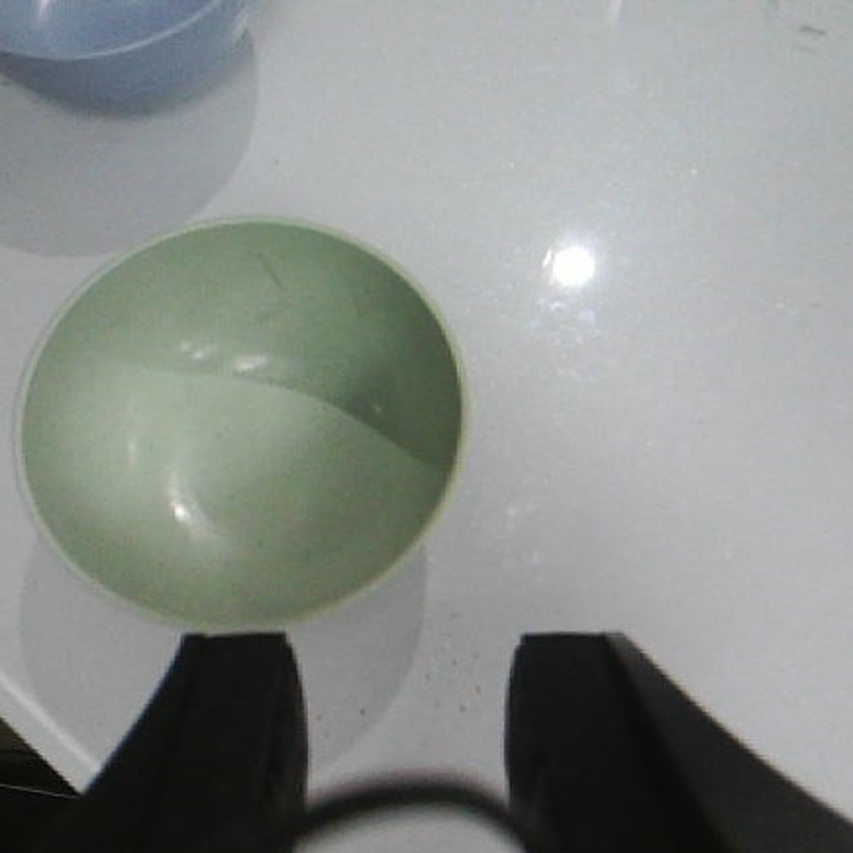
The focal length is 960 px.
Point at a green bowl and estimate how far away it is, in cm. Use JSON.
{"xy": [242, 406], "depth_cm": 34.1}
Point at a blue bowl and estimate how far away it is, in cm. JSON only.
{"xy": [181, 44], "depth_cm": 33.9}
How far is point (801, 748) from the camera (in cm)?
30.6
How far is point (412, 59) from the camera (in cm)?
40.1
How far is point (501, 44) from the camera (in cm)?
40.3
